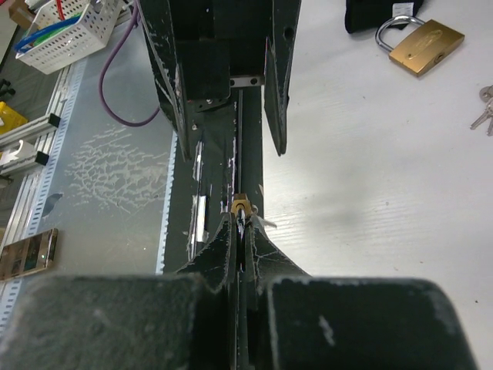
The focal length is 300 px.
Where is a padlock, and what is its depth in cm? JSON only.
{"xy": [425, 48], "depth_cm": 36.6}
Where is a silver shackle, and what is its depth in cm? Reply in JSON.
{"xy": [403, 18], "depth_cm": 40.2}
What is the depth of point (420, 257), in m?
0.303
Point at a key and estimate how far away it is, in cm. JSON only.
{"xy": [487, 115], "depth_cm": 32.1}
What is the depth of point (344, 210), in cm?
35.5
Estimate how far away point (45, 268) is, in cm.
54.0
